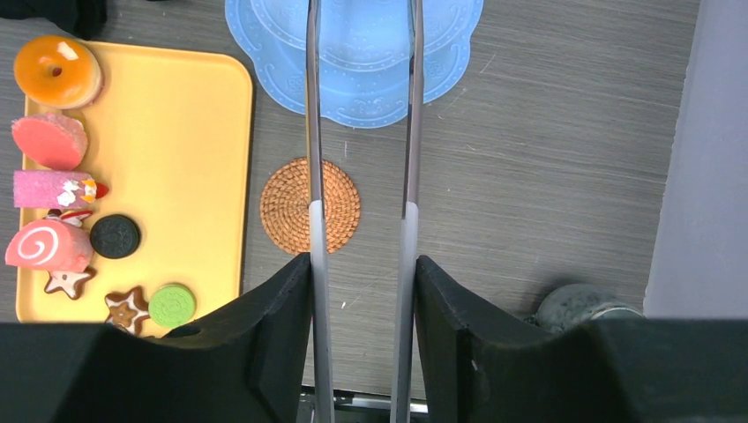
**Question:** Would a line sliding down from the top of the photo reach the orange donut before the pink swirl roll?
**Answer:** Yes.

**Question:** Sweeping the pink swirl roll away from the green disc cookie near <172, 300> means moving it which way in the image, right or left?
**Answer:** Left.

**Question:** If the orange donut and the green disc cookie near <172, 300> are sorted by x with reverse=True, which ends up last, the orange donut or the green disc cookie near <172, 300>?
**Answer:** The orange donut.

**Question:** To centre the orange donut, which direction would be productive to pan, left or right?
**Answer:** Left.

**Question:** If I widen the canvas only on the side opposite where the brown iced star cookie near <128, 304> lies relative to the gripper, do I extend the left or right edge?
**Answer:** Right.

**Question:** Moving the brown iced star cookie near <128, 304> which way, left or right, would make it more off-centre in the picture?
**Answer:** Left.

